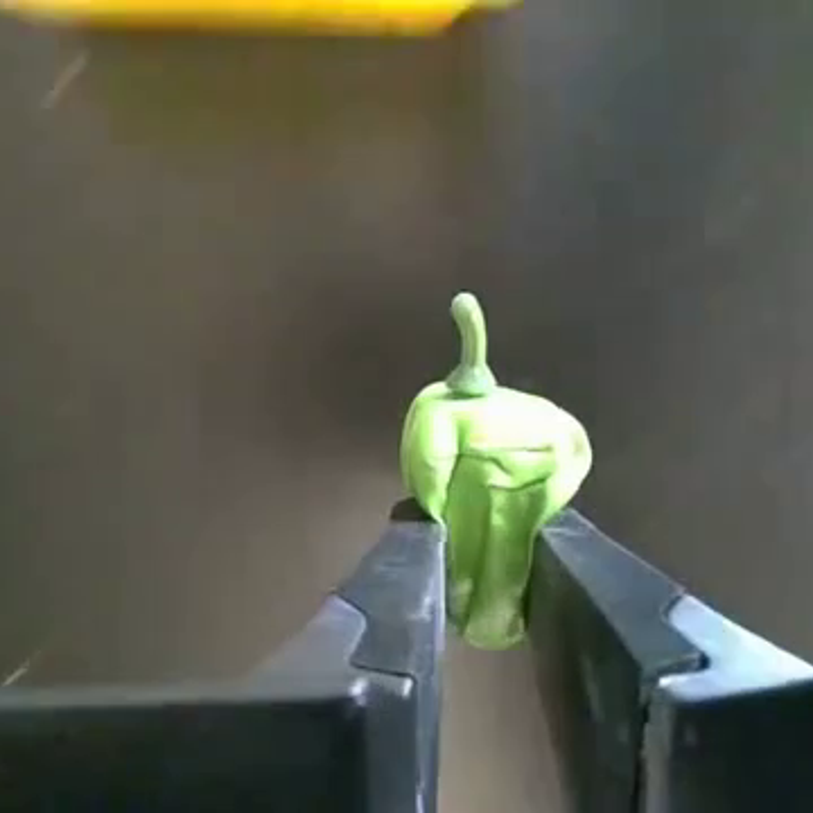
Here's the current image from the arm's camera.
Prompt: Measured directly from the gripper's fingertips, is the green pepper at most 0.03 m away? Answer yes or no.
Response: Yes

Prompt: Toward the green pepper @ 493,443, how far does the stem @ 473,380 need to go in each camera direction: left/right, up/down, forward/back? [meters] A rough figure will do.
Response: 0.00 m right; 0.01 m down; 0.01 m back

